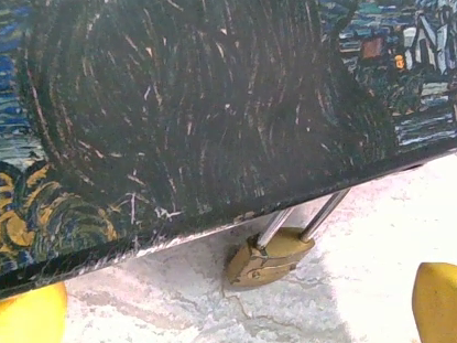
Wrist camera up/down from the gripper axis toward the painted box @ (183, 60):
Up.
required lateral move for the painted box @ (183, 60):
Left.
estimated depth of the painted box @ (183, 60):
3.2 inches.
